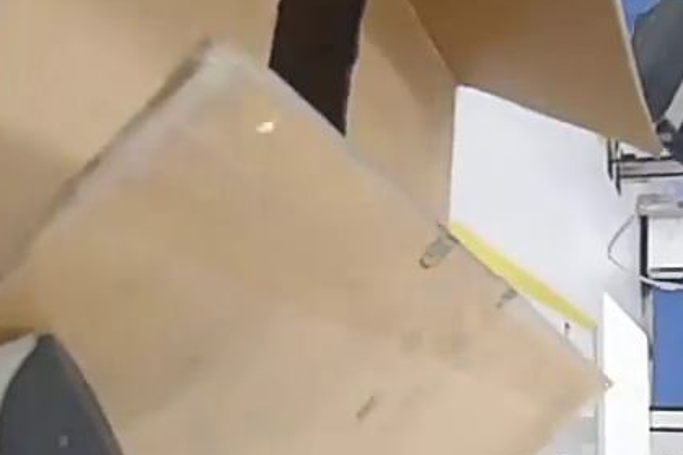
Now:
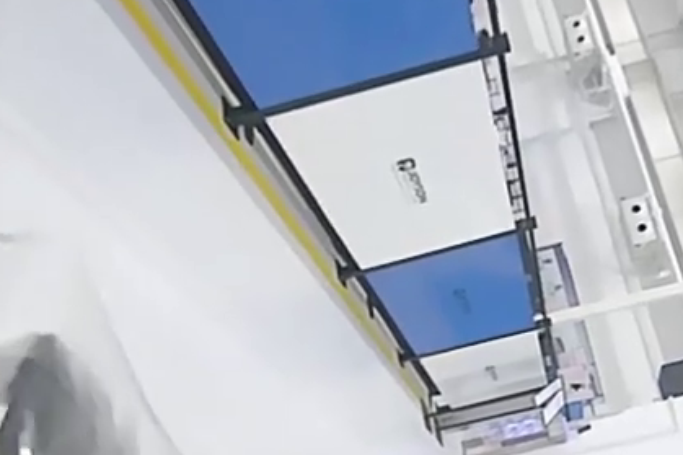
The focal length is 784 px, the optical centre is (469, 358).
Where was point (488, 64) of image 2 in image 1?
out of view
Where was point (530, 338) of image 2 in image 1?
out of view
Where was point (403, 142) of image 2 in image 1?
out of view
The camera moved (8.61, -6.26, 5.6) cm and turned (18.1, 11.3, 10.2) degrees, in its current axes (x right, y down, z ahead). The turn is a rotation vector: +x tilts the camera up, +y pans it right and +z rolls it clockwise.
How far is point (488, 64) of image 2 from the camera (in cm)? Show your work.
In image 1: out of view, so can't triangulate
Depth ≈ 313.7 cm
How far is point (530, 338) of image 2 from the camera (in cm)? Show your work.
In image 1: out of view, so can't triangulate
Depth ≈ 538.7 cm
